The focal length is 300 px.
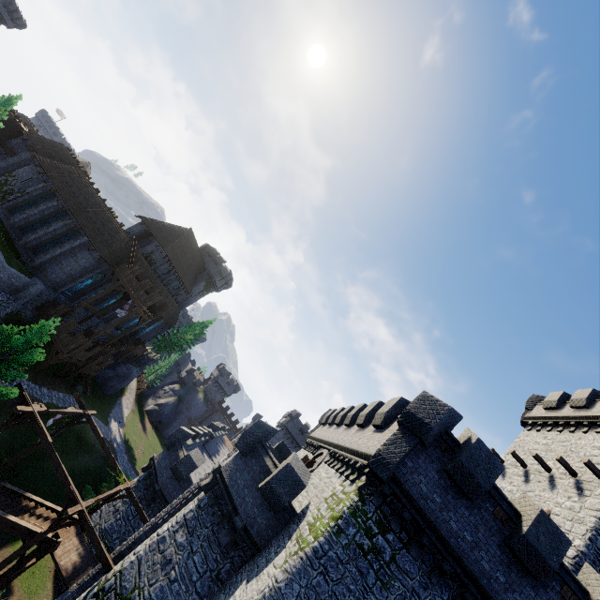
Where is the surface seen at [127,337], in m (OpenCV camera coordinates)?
(-27.64, 5.92, 47.94)

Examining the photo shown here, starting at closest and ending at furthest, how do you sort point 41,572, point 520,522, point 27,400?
point 520,522 → point 27,400 → point 41,572

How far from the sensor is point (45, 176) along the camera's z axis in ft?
112

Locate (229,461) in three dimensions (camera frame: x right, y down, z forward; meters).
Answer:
(-3.85, 8.80, 16.33)

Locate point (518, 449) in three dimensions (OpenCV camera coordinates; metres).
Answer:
(18.33, 12.52, 25.12)

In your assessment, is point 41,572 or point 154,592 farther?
point 41,572

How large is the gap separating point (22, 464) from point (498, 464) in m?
33.8

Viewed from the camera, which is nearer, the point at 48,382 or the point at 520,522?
the point at 520,522

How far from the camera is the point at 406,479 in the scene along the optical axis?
36.4ft

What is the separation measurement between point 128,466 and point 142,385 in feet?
72.3

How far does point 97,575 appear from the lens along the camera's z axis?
15578 mm

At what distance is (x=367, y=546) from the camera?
1062 centimetres

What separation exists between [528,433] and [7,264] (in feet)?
156

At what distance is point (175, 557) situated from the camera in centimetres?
1380

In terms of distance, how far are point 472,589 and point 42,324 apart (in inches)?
862

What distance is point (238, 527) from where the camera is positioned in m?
13.4

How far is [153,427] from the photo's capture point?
57.9 meters

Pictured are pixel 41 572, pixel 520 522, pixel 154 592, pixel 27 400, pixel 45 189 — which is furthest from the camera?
pixel 45 189

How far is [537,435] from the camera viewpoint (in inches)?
983

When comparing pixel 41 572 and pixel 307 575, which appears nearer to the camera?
pixel 307 575

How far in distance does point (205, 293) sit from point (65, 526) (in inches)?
1912

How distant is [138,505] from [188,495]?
6388 millimetres

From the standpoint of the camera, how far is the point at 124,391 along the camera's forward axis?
2158 inches
